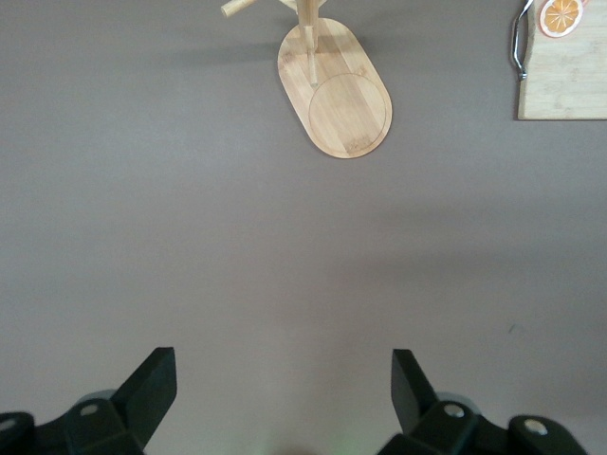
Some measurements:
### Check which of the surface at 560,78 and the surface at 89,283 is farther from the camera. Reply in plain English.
The surface at 89,283 is the more distant one.

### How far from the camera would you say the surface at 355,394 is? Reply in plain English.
66.3 centimetres, roughly.

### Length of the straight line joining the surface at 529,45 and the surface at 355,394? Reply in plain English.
Best guess: 63.7 centimetres.

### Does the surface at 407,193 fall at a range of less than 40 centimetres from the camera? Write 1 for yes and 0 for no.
0

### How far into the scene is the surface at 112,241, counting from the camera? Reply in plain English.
Around 62.4 centimetres.

